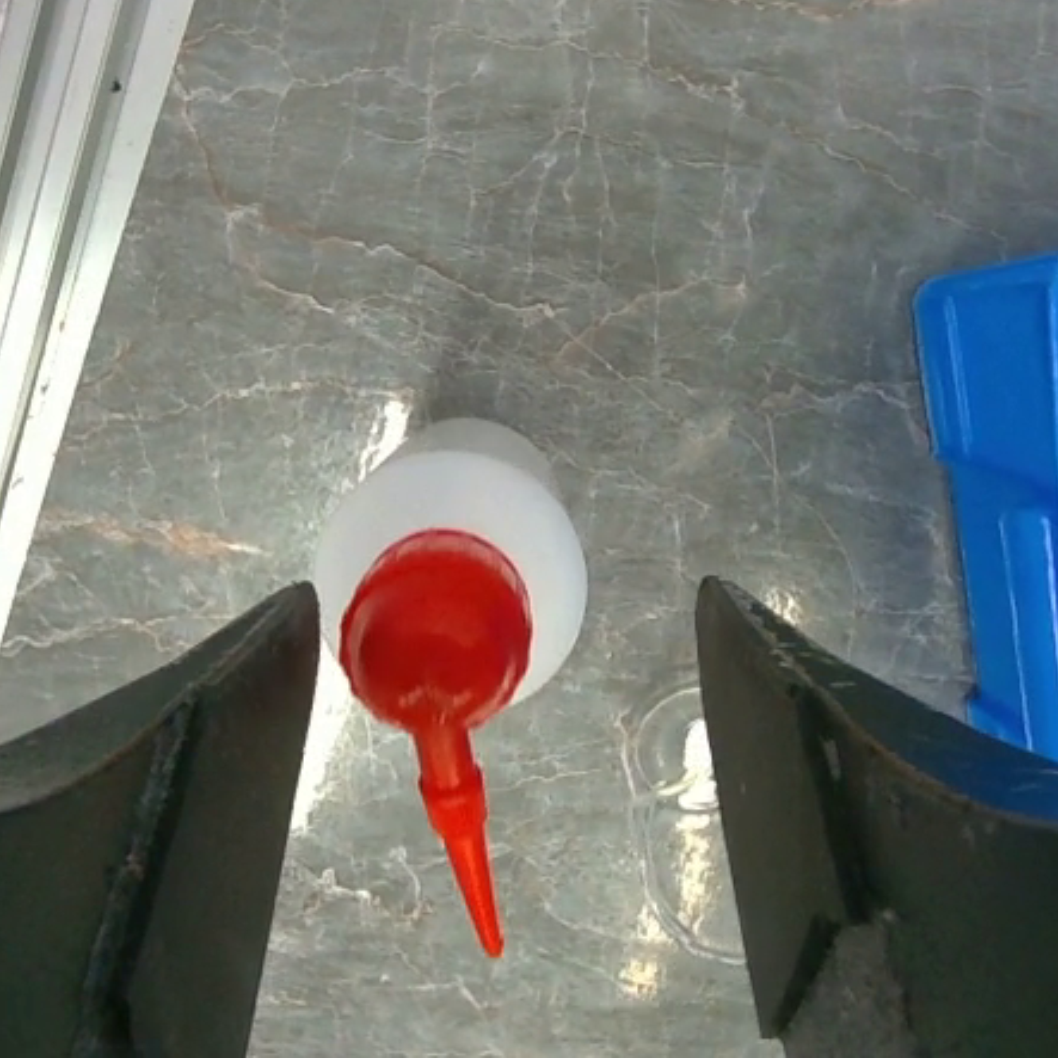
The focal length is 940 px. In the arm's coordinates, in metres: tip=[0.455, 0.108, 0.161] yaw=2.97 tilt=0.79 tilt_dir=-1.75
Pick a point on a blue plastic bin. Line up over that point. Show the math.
Blue plastic bin: at (1016, 340)
Spot straight below the gripper: (507, 594)
Gap right in the picture ≈ 0.128 m
Gap up in the picture ≈ 0.048 m
Picture right, in the arm's axes = (cos(yaw), sin(yaw)) = (cos(2.97), sin(2.97)) = (-0.985, 0.171)
Picture up, in the arm's axes = (-sin(yaw), cos(yaw)) = (-0.171, -0.985)
Move = gap right × picture right + gap up × picture up = 0.128 × (-0.985, 0.171) + 0.048 × (-0.171, -0.985) = (-0.134, -0.025) m
New position = tip + move = (0.455, 0.108) + (-0.134, -0.025) = (0.321, 0.083) m
Length of the move = √((-0.134)² + (-0.025)²) = 0.136 m
Lined up before moving (within 0.02 m)? 0.136 ≥ 0.02, so no
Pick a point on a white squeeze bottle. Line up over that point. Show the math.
White squeeze bottle: at (447, 567)
Spot straight below the gripper: (507, 594)
Gap right in the picture ≈ -0.010 m
Gap up in the picture ≈ 0.004 m
Picture right, in the arm's axes = (cos(yaw), sin(yaw)) = (cos(2.97), sin(2.97)) = (-0.985, 0.171)
Picture up, in the arm's axes = (-sin(yaw), cos(yaw)) = (-0.171, -0.985)
Move = gap right × picture right + gap up × picture up = -0.010 × (-0.985, 0.171) + 0.004 × (-0.171, -0.985) = (0.009, -0.006) m
New position = tip + move = (0.455, 0.108) + (0.009, -0.006) = (0.464, 0.102) m
Length of the move = √(0.009² + (-0.006)²) = 0.011 m
Lined up before moving (within 0.02 m)? 0.011 < 0.02, so yes
